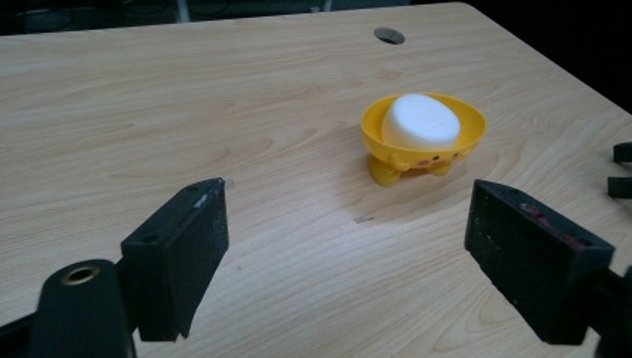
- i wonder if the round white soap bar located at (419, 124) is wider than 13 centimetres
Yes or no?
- no
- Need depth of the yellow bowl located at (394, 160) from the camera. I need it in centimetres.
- 27.2 centimetres.
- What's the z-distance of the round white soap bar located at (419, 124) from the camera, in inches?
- Its depth is about 10.7 inches.
